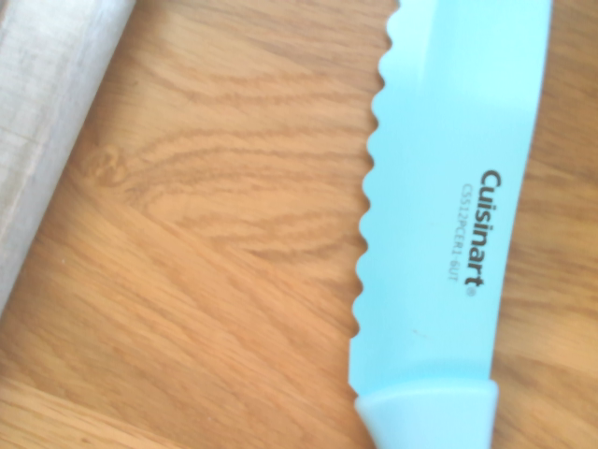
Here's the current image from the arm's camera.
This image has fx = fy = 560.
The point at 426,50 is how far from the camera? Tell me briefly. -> The point at 426,50 is at a depth of 13.9 cm.
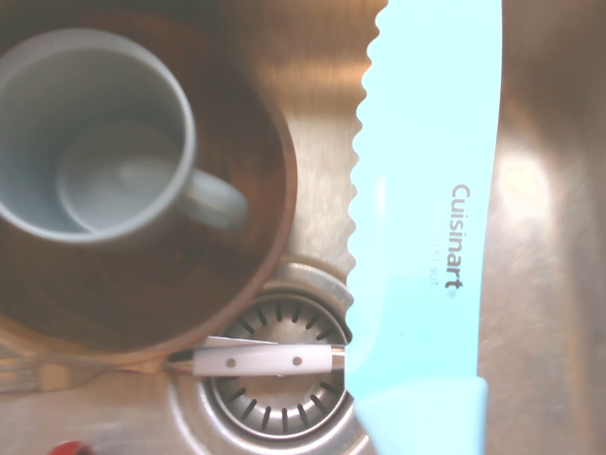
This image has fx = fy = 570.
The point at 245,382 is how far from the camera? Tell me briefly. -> The point at 245,382 is at a depth of 29.3 cm.
